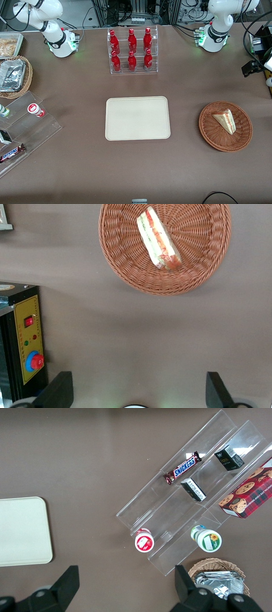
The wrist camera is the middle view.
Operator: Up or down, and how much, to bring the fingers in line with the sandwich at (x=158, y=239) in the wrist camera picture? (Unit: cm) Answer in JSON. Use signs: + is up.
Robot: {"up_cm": 12.9}
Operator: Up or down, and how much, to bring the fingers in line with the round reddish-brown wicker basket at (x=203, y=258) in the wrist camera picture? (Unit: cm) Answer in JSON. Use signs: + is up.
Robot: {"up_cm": 9.4}
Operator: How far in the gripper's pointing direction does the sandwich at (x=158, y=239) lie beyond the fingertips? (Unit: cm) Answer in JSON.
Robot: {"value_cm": 33.0}
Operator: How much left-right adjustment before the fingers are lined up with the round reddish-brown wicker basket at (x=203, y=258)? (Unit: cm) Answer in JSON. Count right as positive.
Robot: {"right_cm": 12.4}
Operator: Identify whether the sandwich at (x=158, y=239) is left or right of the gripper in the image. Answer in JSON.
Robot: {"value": "right"}
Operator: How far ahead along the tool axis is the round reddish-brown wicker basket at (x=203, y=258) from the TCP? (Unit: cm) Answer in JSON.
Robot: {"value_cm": 40.4}
